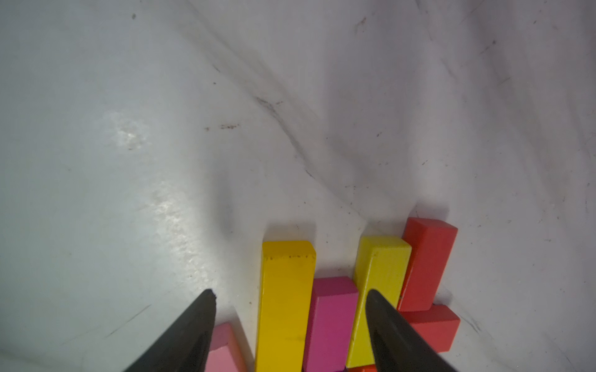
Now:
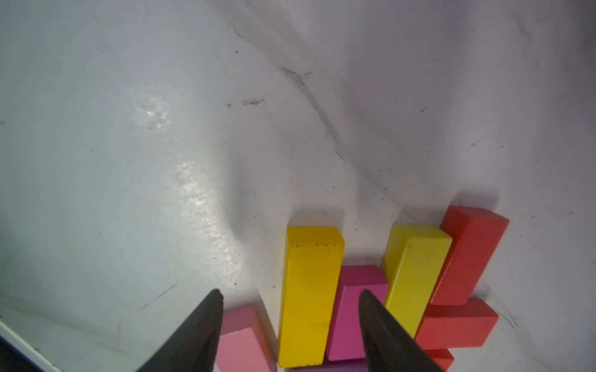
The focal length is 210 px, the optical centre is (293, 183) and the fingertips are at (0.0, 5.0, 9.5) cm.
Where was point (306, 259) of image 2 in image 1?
[281, 271]
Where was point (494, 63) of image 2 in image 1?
[433, 98]
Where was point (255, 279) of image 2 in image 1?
[232, 295]
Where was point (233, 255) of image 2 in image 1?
[209, 271]
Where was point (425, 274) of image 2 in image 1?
[391, 282]
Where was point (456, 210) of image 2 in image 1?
[414, 222]
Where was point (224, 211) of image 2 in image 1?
[201, 228]
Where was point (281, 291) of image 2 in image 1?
[258, 306]
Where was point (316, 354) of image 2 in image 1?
[294, 370]
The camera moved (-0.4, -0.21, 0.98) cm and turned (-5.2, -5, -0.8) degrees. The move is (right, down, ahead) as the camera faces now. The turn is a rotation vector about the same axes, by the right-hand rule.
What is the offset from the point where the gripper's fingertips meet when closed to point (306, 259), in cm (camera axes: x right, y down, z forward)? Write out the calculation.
In image 1: (281, 271)
Lens distortion: small
Without the rotation = (281, 271) rotated by (5.2, 5, 0.8) degrees = (298, 249)
Shift in y = 249 - 259 = -10 px
Pixels from centre = 249 - 183 = 66 px
Depth = (focal length × move down - pixels from centre × move ahead) / shift = (210 × (-0.21) - 66 × 0.98) / (-10) = (-44.1 - 64.68) / (-10) = -108.78 / (-10) = 10.9 cm
Right of the camera ≈ 0.7 cm
Down from the camera ≈ 3.7 cm
Offset = (right, down, depth) - fingertips = (0.7, 3.7, 10.9) - (0.0, 5.0, 9.5) = (0.7, -1.3, 1.4) cm
Between the fingers? no
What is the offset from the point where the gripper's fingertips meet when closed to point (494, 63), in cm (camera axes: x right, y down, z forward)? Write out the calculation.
In image 1: (433, 98)
Lens distortion: small
Without the rotation = (433, 98) rotated by (5.2, 5, 0.8) degrees = (470, 70)
Shift in x = 470 - 494 = -24 px
Pixels from centre = 470 - 293 = 177 px
Depth = (focal length × move right - pixels from centre × move ahead) / shift = (210 × (-0.4) - 177 × 0.98) / (-24) = (-84 - 173.46) / (-24) = -257.46 / (-24) = 10.7 cm
Right of the camera ≈ 10.3 cm
Down from the camera ≈ -5.8 cm
Offset = (right, down, depth) - fingertips = (10.3, -5.8, 10.7) - (0.0, 5.0, 9.5) = (10.3, -10.8, 1.2) cm
Between the fingers? no
